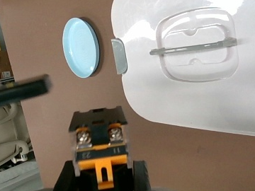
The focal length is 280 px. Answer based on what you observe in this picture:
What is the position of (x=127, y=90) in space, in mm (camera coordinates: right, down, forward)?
(0, -10, 505)

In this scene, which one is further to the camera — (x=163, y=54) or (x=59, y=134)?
(x=59, y=134)

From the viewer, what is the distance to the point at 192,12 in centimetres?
36.8

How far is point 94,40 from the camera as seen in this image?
782mm

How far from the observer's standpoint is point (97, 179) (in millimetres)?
140

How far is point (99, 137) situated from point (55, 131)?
1.067 meters

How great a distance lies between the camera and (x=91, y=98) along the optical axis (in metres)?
0.890

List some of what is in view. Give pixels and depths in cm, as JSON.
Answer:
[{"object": "orange switch", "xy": [100, 152], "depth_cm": 13.7}]

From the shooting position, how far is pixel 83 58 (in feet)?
2.808

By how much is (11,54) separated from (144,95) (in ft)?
3.485

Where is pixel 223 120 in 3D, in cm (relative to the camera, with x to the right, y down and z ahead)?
(13.1, 3.4, 38.0)

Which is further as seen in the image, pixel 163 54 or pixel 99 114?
pixel 163 54

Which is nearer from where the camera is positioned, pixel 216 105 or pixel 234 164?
pixel 216 105

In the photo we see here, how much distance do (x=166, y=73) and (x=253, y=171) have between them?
10.60 inches

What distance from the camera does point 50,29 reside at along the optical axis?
3.216 ft

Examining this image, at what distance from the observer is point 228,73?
353mm

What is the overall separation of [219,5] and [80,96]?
0.672 m

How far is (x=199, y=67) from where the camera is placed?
0.383 metres
